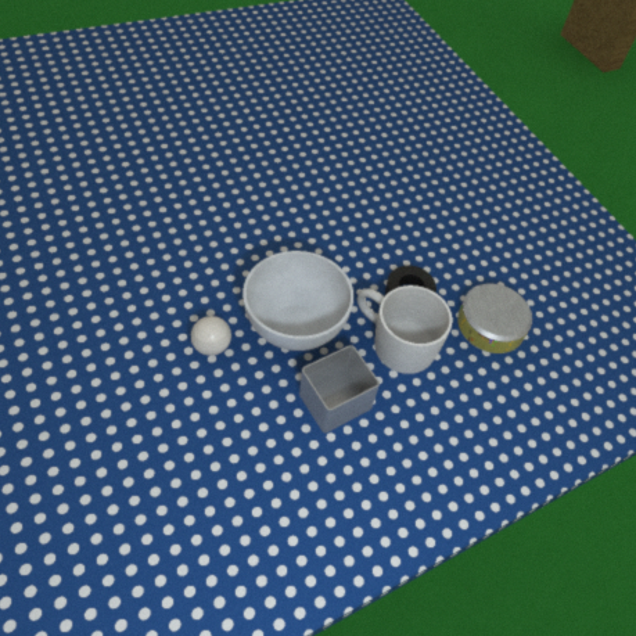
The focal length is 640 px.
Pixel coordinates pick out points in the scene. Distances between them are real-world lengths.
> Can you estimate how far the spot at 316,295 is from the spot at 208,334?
0.141 meters
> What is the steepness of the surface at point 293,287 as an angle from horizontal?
52°
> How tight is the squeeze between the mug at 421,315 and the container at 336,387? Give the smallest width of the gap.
0.036 meters
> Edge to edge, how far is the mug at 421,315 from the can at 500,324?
0.034 meters
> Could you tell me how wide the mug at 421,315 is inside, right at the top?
0.075 meters
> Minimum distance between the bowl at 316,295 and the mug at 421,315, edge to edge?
0.013 meters
